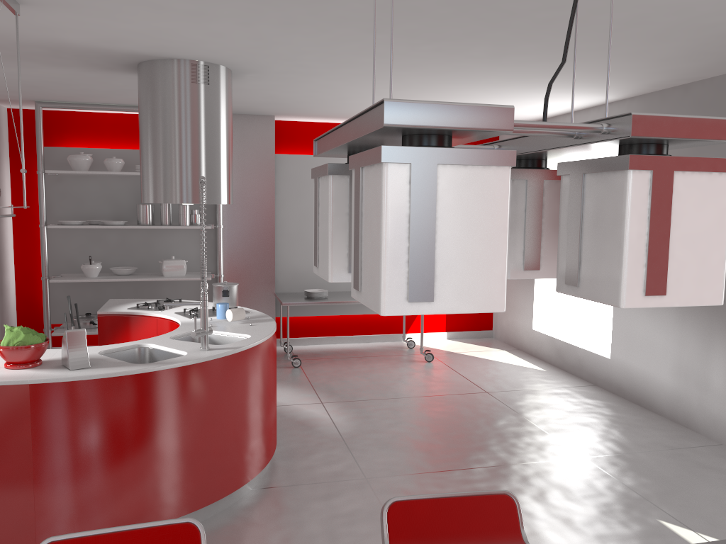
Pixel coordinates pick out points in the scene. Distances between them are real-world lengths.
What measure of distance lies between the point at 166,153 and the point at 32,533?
2.42m

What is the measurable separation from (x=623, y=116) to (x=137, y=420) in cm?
288

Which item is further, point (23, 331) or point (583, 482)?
point (583, 482)

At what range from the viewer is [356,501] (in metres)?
3.54

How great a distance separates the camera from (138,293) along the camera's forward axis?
21.8 ft

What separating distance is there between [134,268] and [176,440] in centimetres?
362

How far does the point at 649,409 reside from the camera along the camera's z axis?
17.0 ft

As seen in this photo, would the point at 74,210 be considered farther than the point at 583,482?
Yes

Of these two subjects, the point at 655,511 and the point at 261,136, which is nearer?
the point at 655,511

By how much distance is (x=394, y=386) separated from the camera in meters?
5.79

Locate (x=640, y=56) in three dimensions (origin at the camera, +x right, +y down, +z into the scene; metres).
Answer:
(1.73, -1.34, 3.91)

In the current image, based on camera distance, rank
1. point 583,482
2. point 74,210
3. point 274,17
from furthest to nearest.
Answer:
point 74,210
point 583,482
point 274,17

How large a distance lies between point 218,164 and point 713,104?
3536mm

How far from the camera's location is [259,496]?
11.7ft

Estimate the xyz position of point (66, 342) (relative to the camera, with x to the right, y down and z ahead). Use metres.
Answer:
(-1.37, 0.33, 2.92)

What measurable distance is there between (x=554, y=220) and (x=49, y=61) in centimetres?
449

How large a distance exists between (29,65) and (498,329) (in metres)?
5.73

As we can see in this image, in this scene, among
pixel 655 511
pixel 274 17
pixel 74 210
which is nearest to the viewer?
pixel 274 17

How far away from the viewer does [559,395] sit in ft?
18.3

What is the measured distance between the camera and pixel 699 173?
0.51 meters

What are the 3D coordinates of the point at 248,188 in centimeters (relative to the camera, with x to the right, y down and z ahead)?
(-123, -90, 674)

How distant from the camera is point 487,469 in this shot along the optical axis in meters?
3.99

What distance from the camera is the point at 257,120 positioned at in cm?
668
